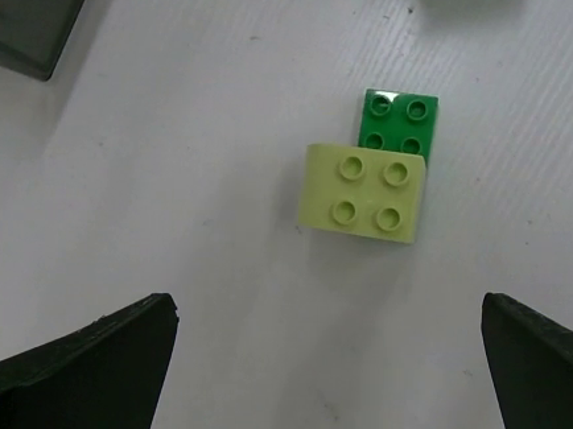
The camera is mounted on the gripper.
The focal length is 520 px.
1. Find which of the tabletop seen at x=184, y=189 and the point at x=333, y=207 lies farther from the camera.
the tabletop seen at x=184, y=189
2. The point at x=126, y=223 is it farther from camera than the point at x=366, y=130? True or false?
true
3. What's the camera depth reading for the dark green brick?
about 21.9 cm
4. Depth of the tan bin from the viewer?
I don't see any tan bin in this image.
